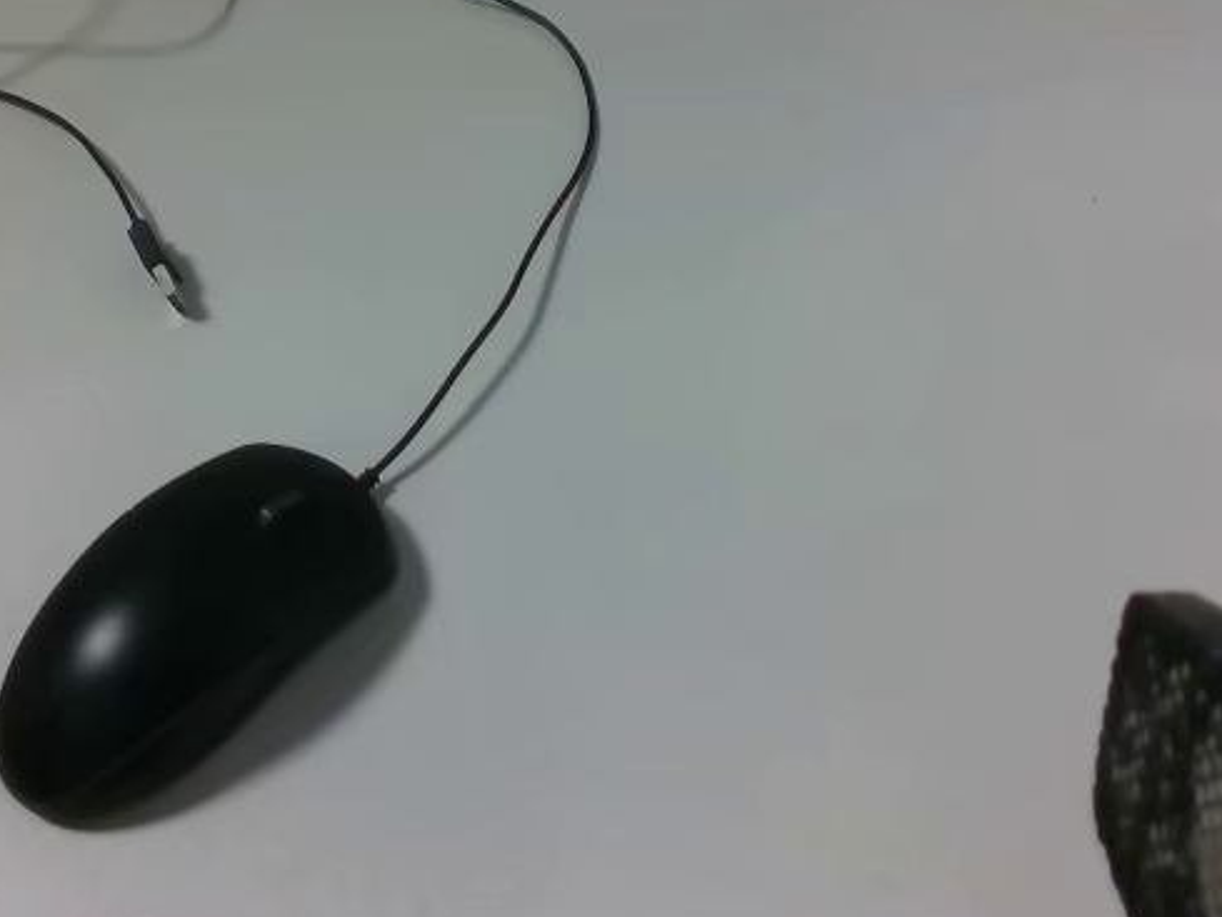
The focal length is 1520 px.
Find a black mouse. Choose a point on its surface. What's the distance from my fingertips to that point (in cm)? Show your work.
Where the fingertips would meet: at (502, 710), depth ~ 12.0 cm
Black mouse: at (203, 628), depth ~ 36.8 cm
Forward = object depth - fingertip depth = 36.8 - 12.0 = 24.8 cm
Right of the fingertips ~ -6.7 cm
Down from the fingertips ~ 4.2 cm
Total distance = sqrt(forward**2 + right**2 + down**2) = sqrt(24.8**2 + (-6.7)**2 + 4.2**2) = 26.0 cm
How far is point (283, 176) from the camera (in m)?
0.513
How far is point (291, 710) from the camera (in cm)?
39.2
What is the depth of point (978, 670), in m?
0.393
